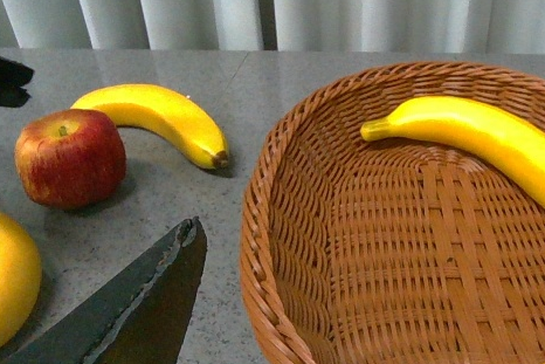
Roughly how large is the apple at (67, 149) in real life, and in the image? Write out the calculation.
Physical size ≈ 7.2 cm
Edges: (55, 112), (86, 205)
Size in pixels = √((86 − 55)² + (205 − 112)²) = 98 px
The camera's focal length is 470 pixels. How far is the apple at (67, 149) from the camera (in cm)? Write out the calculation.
Depth = focal length × physical size ÷ size in pixels = 470 × 7.2 ÷ 98 = 34.5 cm
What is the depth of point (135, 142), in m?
0.426
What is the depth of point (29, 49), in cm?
63.7
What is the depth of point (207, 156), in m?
0.368
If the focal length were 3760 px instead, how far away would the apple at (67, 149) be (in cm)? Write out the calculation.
Depth = focal length × physical size ÷ size in pixels = 3760 × 7.2 ÷ 98 = 276.2 cm
